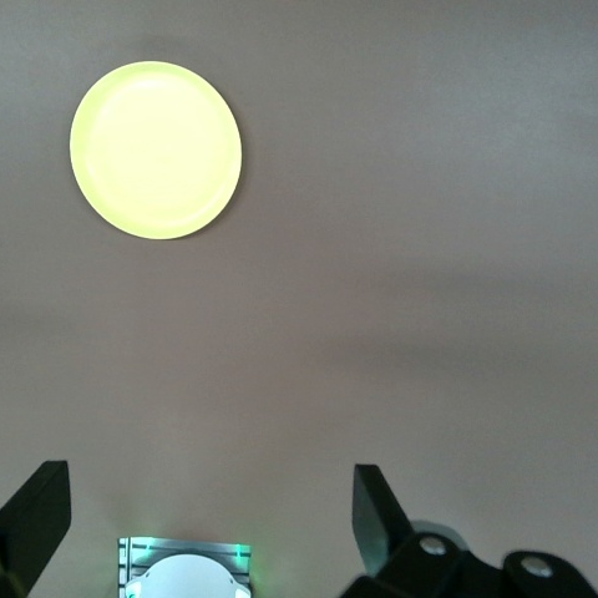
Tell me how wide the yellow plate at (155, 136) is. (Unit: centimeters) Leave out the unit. 18.7
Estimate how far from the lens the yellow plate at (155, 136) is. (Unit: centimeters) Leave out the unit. 53.1
